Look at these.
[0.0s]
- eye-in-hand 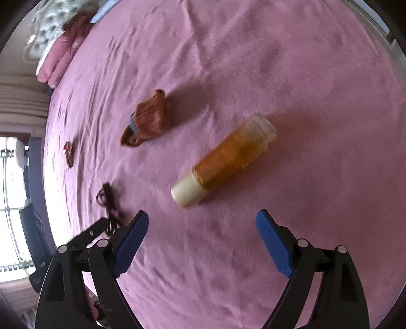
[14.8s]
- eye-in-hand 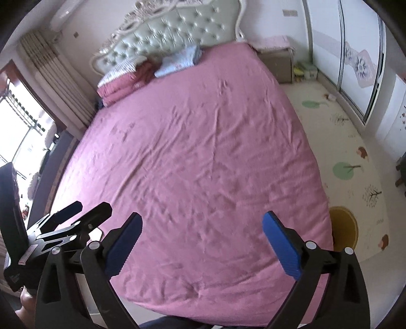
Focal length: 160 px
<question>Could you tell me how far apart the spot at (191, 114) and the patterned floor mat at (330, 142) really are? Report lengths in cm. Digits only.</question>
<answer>109</answer>
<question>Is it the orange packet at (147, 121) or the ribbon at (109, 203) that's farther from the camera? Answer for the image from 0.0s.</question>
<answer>ribbon</answer>
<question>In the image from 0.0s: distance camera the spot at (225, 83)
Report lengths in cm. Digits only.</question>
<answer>16</answer>
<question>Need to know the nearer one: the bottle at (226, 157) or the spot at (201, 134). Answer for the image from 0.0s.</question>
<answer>bottle at (226, 157)</answer>
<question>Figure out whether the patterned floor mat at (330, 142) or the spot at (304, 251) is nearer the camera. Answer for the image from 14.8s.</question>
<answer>spot at (304, 251)</answer>
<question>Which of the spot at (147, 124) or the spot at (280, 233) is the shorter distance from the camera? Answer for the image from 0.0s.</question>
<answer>spot at (280, 233)</answer>
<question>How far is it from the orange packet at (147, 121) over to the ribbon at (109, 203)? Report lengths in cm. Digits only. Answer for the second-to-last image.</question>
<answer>18</answer>
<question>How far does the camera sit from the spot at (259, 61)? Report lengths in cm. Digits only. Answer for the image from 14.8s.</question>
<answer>89</answer>
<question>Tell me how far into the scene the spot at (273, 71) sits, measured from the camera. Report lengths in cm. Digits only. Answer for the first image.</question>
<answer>14</answer>
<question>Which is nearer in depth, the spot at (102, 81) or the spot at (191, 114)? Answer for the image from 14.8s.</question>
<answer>spot at (191, 114)</answer>
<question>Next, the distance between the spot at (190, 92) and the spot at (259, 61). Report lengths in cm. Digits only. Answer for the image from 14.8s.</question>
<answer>59</answer>
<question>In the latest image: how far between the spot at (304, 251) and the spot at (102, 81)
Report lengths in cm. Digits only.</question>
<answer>200</answer>
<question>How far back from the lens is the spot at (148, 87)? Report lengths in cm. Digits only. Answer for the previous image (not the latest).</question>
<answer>21</answer>
